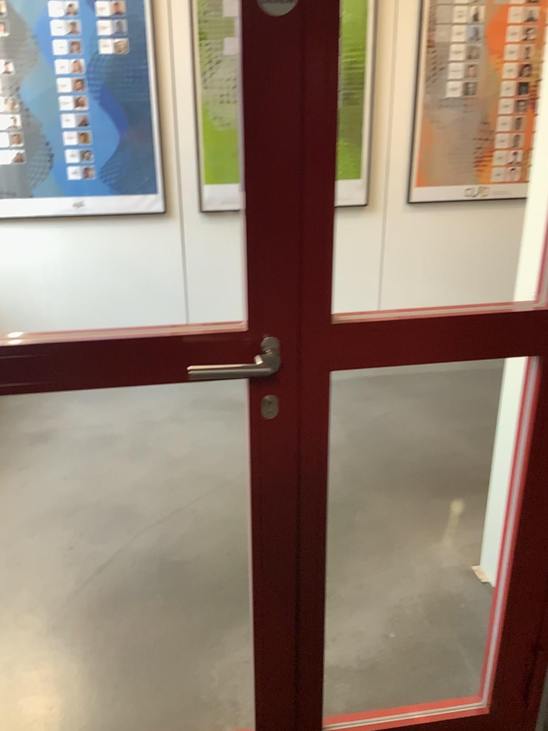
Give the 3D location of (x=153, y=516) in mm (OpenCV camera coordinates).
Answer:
(-451, 565, 2646)

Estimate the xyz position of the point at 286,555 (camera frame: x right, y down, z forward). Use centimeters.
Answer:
(2, 38, 142)

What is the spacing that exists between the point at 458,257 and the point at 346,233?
681mm

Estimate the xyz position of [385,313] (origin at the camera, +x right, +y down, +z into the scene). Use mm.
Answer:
(203, -94, 1294)

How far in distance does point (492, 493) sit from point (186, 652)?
965 mm

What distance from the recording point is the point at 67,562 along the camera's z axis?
2.39m

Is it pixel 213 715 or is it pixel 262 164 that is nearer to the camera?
pixel 262 164

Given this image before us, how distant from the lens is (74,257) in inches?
149

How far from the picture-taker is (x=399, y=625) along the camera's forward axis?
209 cm

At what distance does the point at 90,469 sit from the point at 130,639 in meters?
1.04

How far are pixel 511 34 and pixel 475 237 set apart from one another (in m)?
1.05

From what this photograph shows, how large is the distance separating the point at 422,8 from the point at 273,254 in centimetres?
300

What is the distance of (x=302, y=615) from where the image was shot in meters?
1.48

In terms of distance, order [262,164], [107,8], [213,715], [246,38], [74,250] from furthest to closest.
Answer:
[74,250] → [107,8] → [213,715] → [262,164] → [246,38]

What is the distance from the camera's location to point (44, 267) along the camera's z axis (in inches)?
149

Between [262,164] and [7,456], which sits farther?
[7,456]

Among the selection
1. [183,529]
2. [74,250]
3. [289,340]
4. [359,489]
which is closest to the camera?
[289,340]

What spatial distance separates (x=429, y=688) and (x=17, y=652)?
1.16 metres

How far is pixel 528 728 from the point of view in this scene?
1709mm

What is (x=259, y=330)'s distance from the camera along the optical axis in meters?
1.23

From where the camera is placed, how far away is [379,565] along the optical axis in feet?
7.74

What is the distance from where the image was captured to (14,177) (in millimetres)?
3614

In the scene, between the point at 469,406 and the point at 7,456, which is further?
the point at 469,406
